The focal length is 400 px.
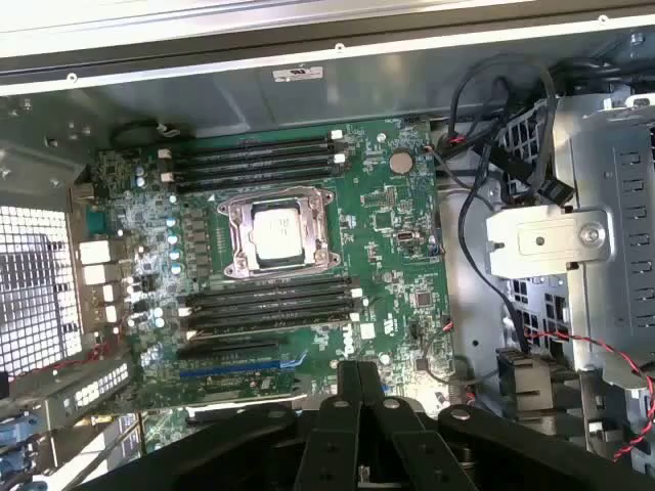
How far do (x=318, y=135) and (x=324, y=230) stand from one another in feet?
0.273

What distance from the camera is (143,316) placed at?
357 mm

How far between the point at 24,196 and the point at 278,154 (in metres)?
0.189

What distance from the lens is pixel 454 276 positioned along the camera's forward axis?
0.366 meters

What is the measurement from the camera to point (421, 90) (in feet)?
0.967

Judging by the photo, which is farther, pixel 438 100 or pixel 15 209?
pixel 438 100

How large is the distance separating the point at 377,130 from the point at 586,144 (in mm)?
160

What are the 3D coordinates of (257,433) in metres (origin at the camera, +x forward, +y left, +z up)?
(0.091, 0.016, -0.042)

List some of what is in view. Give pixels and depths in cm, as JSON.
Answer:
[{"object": "green motherboard", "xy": [389, 224], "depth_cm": 35.5}, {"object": "processor socket", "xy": [277, 234], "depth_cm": 34.8}, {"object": "metal bracket", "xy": [542, 240], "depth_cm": 27.7}]

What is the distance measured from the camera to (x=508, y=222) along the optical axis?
27.7 cm

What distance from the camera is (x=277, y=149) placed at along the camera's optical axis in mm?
353

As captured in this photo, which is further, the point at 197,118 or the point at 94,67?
the point at 197,118

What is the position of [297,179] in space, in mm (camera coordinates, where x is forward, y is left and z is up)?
(353, 26, 62)

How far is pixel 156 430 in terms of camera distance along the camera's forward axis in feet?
1.181

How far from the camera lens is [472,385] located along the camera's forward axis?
1.189 feet

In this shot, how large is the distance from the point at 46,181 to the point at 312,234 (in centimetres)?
19.9

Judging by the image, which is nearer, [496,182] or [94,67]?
[94,67]

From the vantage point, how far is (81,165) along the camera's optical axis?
303mm
